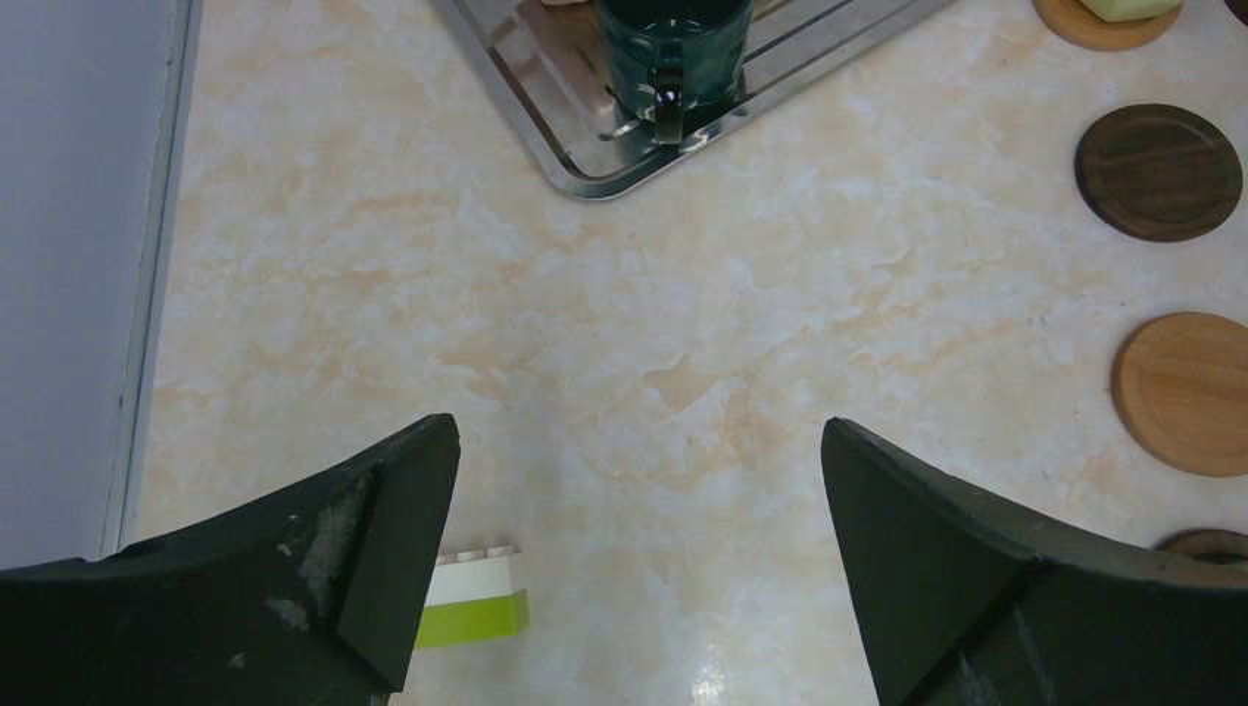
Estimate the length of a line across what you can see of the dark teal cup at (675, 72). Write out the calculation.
True size ≈ 7.8 cm
Endpoints: (610, 72), (741, 72)
Size in the image = 741 - 610 = 131 px
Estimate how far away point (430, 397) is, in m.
0.376
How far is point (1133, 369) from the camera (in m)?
0.346
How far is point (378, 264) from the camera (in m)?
0.400
